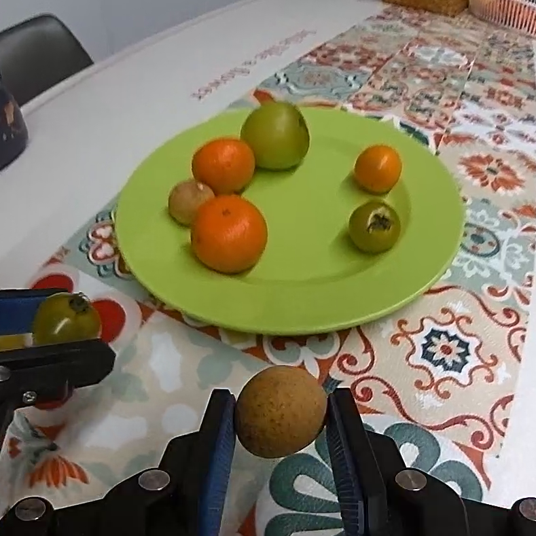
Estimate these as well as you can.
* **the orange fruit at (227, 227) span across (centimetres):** 3.9
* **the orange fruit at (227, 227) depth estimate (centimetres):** 20.8
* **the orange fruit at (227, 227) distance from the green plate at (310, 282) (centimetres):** 5.3
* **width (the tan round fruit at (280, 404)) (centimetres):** 2.4
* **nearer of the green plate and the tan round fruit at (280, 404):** tan round fruit
